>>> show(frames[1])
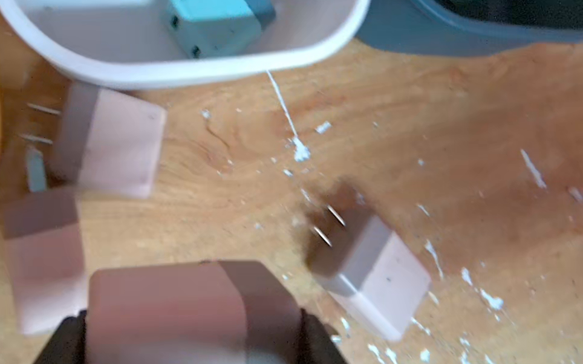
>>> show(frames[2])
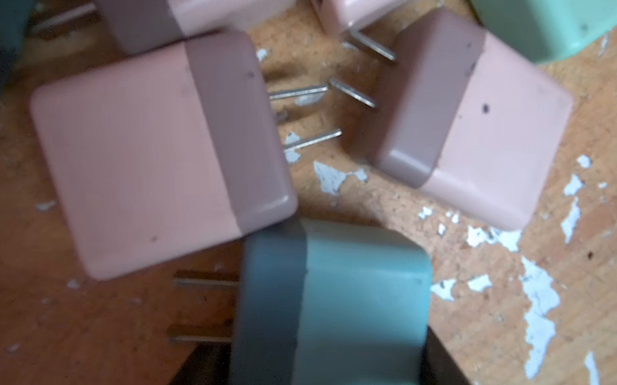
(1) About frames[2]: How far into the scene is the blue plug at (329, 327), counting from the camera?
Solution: Depth: 3.1 inches.
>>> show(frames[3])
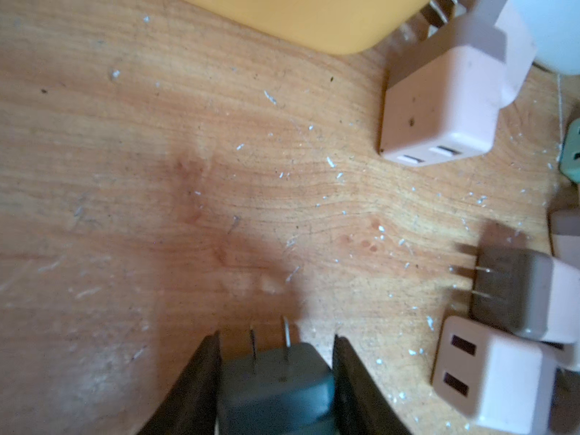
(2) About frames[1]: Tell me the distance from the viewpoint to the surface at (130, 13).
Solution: It's roughly 7.4 inches from the lens.
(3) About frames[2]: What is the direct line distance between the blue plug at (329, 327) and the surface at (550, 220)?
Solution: Close to 3.5 inches.
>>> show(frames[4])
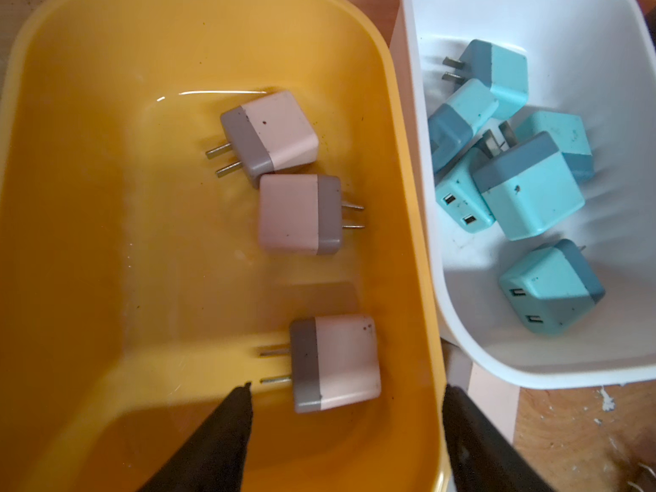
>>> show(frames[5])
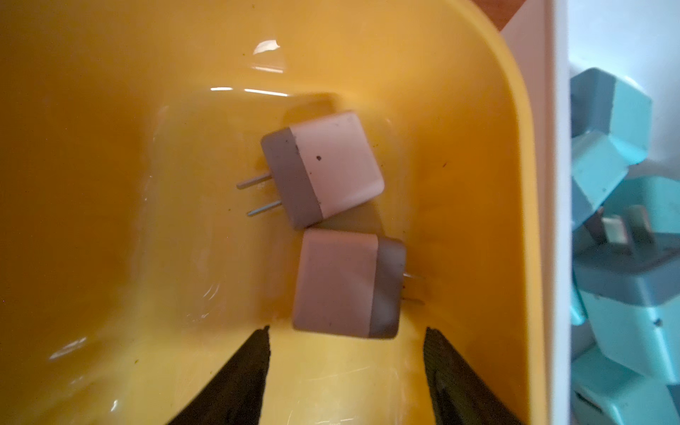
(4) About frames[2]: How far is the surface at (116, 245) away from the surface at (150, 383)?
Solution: Around 2.0 inches, point to point.
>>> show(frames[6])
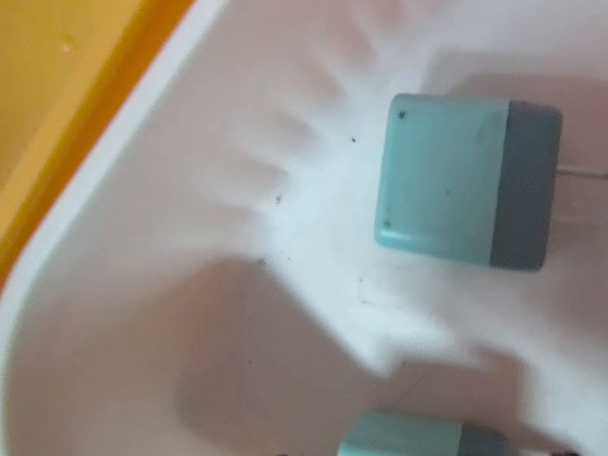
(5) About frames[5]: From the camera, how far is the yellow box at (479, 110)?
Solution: Its depth is about 3.5 inches.
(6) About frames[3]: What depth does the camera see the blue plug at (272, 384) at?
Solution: About 3.0 inches from the camera.
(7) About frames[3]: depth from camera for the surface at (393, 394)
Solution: Estimated at 5.1 inches.
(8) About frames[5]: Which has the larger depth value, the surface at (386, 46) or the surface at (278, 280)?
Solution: The surface at (278, 280) is more distant.
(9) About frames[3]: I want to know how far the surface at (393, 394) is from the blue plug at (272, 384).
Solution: The distance is about 3.4 inches.
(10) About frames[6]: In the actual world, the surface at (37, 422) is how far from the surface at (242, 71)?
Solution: Roughly 3.5 inches.
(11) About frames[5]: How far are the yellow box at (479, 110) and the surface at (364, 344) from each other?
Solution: I'd say 4.4 inches.
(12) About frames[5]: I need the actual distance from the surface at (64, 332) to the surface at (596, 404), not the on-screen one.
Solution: Best guess: 9.4 inches.
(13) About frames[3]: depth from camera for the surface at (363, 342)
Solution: 4.9 inches from the camera.
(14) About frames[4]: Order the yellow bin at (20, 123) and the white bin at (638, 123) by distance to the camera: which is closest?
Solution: The yellow bin is nearer the lens.
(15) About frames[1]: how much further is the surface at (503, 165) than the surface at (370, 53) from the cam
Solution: About 1.7 inches further away.
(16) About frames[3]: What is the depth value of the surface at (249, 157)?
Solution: 4.1 inches from the camera.
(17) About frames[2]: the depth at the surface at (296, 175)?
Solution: The camera is 3.9 inches from the surface at (296, 175).
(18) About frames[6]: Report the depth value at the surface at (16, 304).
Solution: It's roughly 4.7 inches from the lens.
